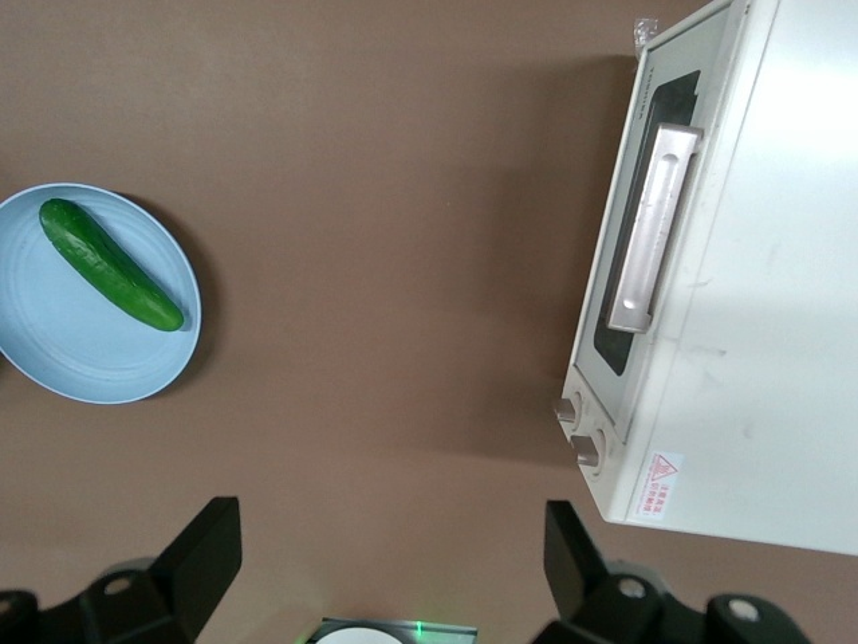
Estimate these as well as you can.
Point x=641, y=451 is 8.2 inches above the work surface.
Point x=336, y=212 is 0.0 inches above the work surface.
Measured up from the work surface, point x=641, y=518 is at 8.2 inches.
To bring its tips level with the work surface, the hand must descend 15.4 inches.
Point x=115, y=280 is 1.6 inches above the work surface.
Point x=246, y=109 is 0.0 inches above the work surface.
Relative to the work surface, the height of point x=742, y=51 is 8.2 inches.
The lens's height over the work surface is 20.7 inches.
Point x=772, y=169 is 8.3 inches above the work surface.
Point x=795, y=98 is 8.3 inches above the work surface.
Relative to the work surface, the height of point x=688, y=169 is 7.5 inches.
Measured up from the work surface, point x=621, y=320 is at 7.5 inches.
